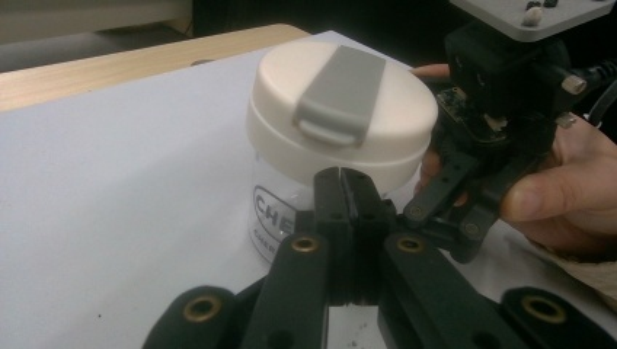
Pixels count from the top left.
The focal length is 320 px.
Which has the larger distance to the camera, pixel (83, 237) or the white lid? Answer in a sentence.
For pixel (83, 237) versus the white lid, the deeper object is pixel (83, 237).
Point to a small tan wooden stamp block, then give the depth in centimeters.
I can't find the small tan wooden stamp block in this picture.
